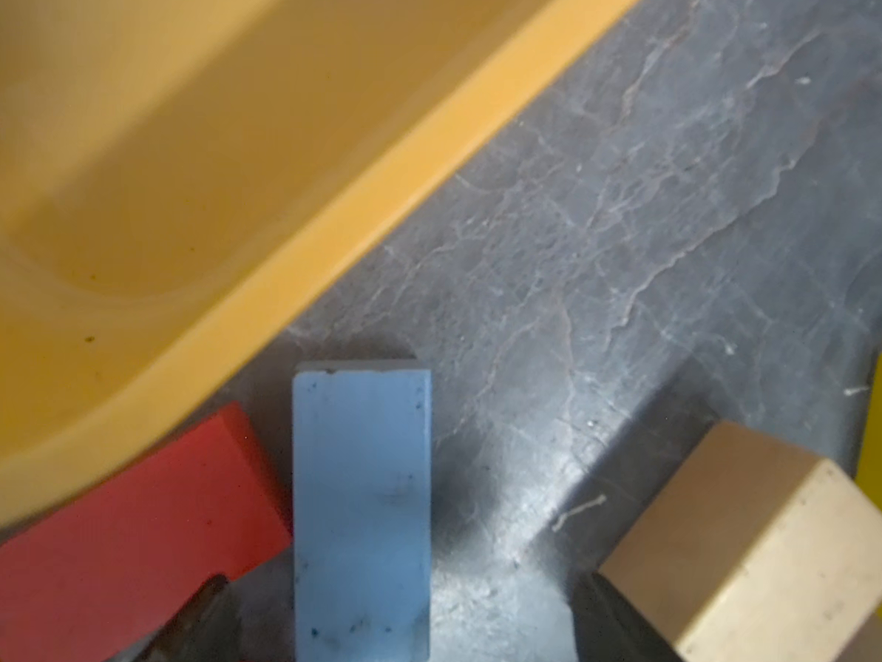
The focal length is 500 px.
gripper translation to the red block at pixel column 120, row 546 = 57 millimetres left, 3 millimetres up, 5 millimetres forward
